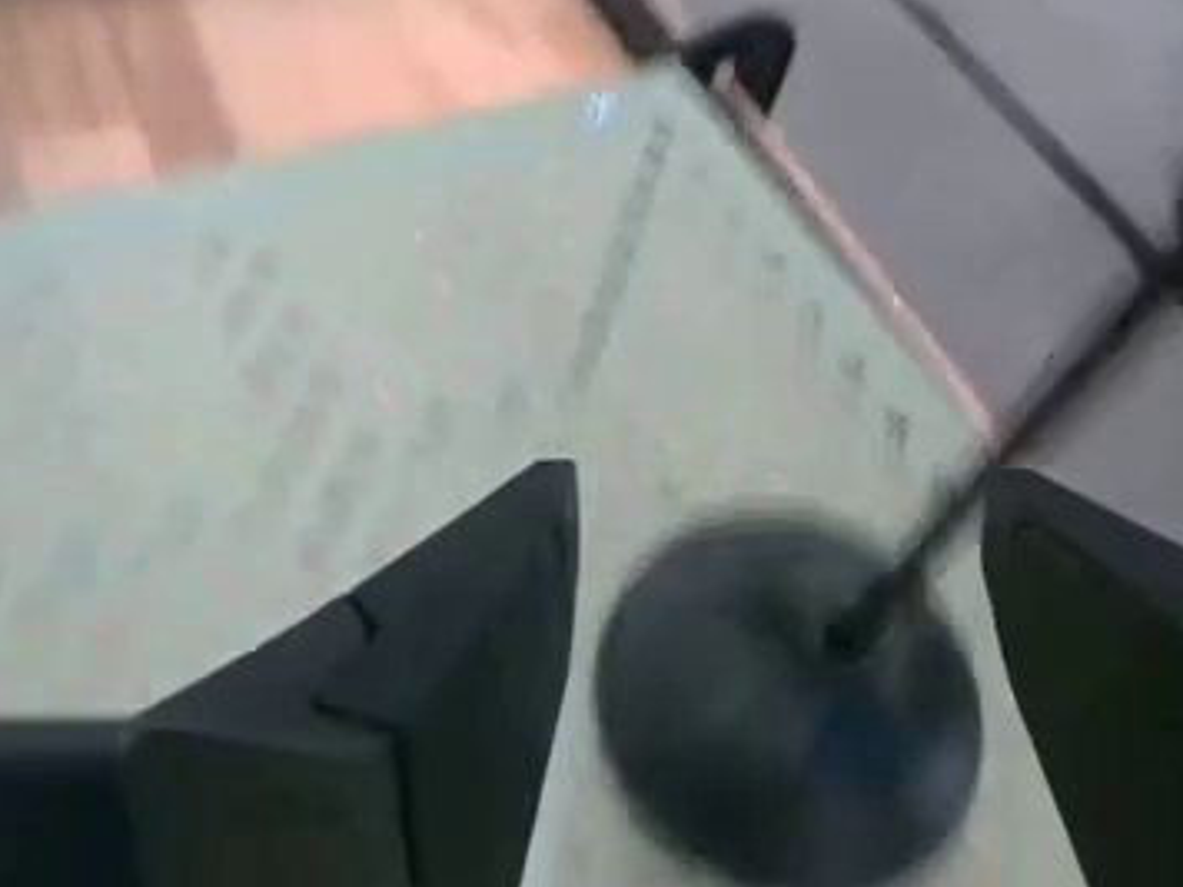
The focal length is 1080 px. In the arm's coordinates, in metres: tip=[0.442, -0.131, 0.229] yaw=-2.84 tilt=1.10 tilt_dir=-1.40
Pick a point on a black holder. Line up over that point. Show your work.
Black holder: pixel (789, 695)
Spot straight below the gripper: (615, 786)
Offset right in the image ≈ 0.026 m
Offset up in the image ≈ 0.012 m
Image right, in the arm's axes = (cos(yaw), sin(yaw)) = (cos(-2.84), sin(-2.84)) = (-0.955, -0.297)
Image up, in the arm's axes = (-sin(yaw), cos(yaw)) = (0.297, -0.955)
Move = offset right × image right + offset up × image up = 0.026 × (-0.955, -0.297) + 0.012 × (0.297, -0.955) = (-0.021, -0.019) m
New position = tip + move = (0.442, -0.131) + (-0.021, -0.019) = (0.421, -0.150) m
Length of the move = √((-0.021)² + (-0.019)²) = 0.028 m
Lined up to begin with (within 0.02 m)? 0.028 ≥ 0.02, so no
